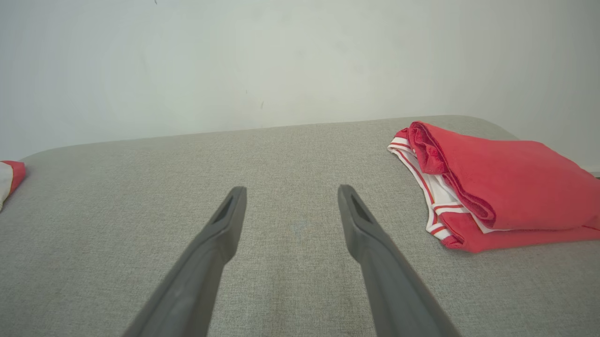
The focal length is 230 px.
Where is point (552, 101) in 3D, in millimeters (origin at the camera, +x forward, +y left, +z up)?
(548, -636, 213)

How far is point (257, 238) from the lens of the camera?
0.227m

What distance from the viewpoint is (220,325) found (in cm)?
17.3

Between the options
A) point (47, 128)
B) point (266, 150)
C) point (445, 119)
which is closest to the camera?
point (266, 150)

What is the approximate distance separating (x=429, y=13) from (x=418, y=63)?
3.78 inches

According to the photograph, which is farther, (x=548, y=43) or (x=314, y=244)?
(x=548, y=43)

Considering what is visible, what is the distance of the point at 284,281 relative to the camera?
0.193m

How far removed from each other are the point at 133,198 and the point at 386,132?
38.7cm

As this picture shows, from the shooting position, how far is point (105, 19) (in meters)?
0.487

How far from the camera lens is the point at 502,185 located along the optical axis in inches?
8.27

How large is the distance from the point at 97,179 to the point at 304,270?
349 mm

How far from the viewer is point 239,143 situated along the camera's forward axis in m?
0.395

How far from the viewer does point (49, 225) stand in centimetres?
26.7

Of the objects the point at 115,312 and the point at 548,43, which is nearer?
the point at 115,312

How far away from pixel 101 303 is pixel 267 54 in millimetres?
530

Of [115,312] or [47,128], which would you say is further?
[47,128]

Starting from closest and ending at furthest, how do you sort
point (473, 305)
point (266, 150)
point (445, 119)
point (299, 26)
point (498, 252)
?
point (473, 305) < point (498, 252) < point (266, 150) < point (445, 119) < point (299, 26)

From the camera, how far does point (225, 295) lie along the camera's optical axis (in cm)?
18.9

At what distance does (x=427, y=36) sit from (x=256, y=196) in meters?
0.515

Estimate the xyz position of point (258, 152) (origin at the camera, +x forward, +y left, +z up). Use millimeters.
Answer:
(360, 66, 53)

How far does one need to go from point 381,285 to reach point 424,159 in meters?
0.234

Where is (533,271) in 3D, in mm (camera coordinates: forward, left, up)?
(180, -191, -71)

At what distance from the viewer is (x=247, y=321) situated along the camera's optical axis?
6.82 inches
